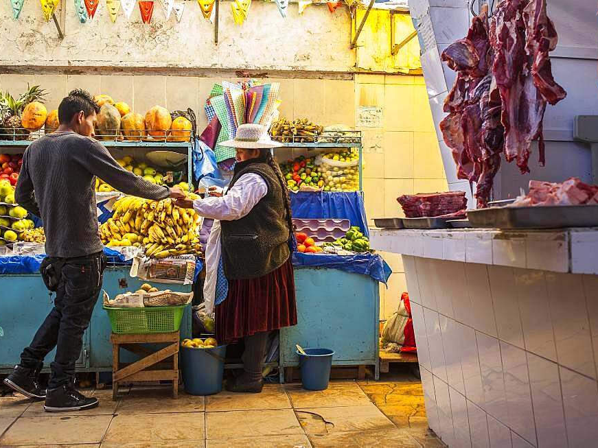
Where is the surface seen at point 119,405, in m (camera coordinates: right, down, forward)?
(-1.35, 1.36, 4.95)

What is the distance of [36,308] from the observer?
5.46 meters

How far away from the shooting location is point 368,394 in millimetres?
5268

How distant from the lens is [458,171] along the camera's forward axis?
339 cm

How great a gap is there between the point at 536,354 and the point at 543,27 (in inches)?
49.8

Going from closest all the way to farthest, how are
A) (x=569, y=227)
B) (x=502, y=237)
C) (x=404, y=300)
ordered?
(x=569, y=227) < (x=502, y=237) < (x=404, y=300)

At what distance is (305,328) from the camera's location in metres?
5.65

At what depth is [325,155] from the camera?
6835mm

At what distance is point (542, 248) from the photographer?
1912 mm

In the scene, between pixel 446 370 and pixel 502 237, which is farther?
pixel 446 370

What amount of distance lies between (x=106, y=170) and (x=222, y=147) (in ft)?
6.98

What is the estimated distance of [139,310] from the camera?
5020mm

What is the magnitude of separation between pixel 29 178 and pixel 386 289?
3.92m

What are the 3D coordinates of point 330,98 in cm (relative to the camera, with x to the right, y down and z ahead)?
(35, -138, 721)

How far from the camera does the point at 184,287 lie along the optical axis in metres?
5.67

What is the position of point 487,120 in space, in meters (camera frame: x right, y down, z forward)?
(0.85, -0.46, 2.95)

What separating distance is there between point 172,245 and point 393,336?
2221mm

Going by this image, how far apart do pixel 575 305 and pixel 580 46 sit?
4.92 feet

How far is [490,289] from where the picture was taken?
9.66 feet

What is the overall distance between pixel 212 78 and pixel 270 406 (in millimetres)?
3690

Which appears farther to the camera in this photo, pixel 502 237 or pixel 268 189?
pixel 268 189

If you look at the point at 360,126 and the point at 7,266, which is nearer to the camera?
the point at 7,266

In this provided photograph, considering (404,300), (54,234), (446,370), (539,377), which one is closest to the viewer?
(539,377)
